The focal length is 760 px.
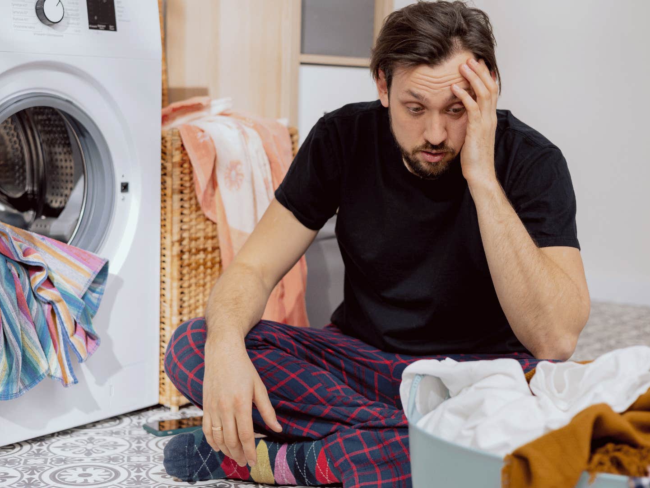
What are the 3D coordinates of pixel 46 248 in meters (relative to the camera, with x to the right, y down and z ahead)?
(-0.56, 0.01, 1.54)

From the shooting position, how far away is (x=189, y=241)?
5.86 ft

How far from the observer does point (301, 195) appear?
4.70 feet

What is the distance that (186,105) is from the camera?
1.95m

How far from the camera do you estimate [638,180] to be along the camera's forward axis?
3.09m

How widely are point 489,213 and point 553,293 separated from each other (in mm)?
154

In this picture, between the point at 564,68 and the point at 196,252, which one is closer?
the point at 196,252

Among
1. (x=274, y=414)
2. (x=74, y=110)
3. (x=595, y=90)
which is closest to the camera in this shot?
(x=274, y=414)

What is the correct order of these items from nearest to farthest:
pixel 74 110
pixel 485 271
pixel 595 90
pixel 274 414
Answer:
pixel 274 414
pixel 485 271
pixel 74 110
pixel 595 90

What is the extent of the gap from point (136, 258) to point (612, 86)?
2.24 metres

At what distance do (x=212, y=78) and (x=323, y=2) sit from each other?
51 cm

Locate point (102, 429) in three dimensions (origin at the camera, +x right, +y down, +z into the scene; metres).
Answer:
(-0.49, 0.40, 1.68)

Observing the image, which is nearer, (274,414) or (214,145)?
(274,414)

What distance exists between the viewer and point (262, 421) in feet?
4.20

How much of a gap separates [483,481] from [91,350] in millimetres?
1104

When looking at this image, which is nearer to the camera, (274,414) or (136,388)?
(274,414)

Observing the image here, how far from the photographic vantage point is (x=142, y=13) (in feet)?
5.52

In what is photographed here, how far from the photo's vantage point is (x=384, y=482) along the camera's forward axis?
1164 mm

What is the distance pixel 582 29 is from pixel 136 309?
232 centimetres

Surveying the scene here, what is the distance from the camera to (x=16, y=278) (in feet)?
4.85

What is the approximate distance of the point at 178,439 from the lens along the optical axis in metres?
1.35

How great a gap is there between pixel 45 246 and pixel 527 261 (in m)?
0.95

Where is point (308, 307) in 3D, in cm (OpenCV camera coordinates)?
(-4, 17, 202)
